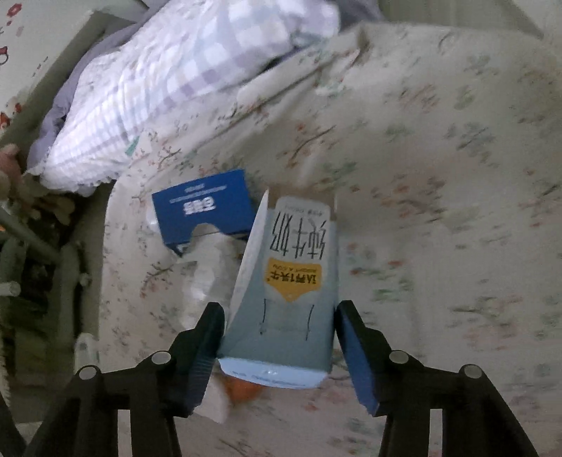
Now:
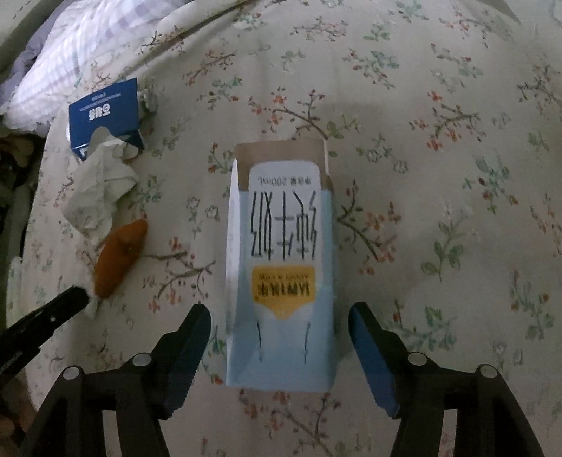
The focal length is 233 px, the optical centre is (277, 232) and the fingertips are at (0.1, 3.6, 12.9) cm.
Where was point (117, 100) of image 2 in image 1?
[223, 194]
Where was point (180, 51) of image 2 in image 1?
[266, 124]
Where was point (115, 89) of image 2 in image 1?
[217, 181]
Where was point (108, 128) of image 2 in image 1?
[215, 225]
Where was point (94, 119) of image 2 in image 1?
[192, 214]
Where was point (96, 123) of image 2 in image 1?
[197, 218]
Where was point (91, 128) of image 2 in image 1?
[191, 224]
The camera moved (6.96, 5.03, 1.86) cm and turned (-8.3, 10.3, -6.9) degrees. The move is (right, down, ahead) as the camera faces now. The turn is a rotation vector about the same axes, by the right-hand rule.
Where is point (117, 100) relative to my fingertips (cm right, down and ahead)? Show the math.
In image 1: (223, 194)
Lens distortion: too large to triangulate
Depth: about 13.8 cm
Right of the camera: about -13.5 cm
Down from the camera: about -11.1 cm
From the fingertips = (right, down, depth) - fingertips = (-13.5, -11.1, 13.8) - (0.1, 3.6, 12.9) = (-13.6, -14.7, 0.9) cm
Would the fingertips close on that exact spot? no
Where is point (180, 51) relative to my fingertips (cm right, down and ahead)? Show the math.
In image 1: (266, 124)
Lens distortion: too large to triangulate
Depth: about 18.5 cm
Right of the camera: about -11.0 cm
Down from the camera: about -20.3 cm
From the fingertips = (right, down, depth) - fingertips = (-11.0, -20.3, 18.5) - (0.1, 3.6, 12.9) = (-11.1, -23.9, 5.6) cm
Would the fingertips close on that exact spot? no
